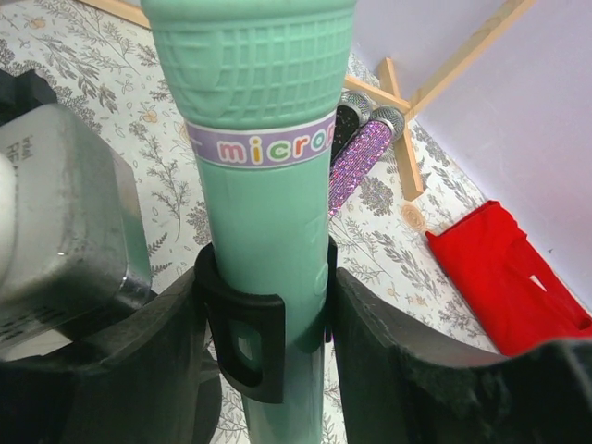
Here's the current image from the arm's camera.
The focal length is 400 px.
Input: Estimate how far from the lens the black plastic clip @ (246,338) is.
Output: 12.1 centimeters
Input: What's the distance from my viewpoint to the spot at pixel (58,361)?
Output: 6.2 centimeters
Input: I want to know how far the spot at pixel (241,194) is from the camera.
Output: 9.3 centimeters
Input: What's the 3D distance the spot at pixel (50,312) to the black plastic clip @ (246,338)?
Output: 6.3 centimeters
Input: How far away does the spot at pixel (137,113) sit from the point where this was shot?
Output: 39.1 centimeters
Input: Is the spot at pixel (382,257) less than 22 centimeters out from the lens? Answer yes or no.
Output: no
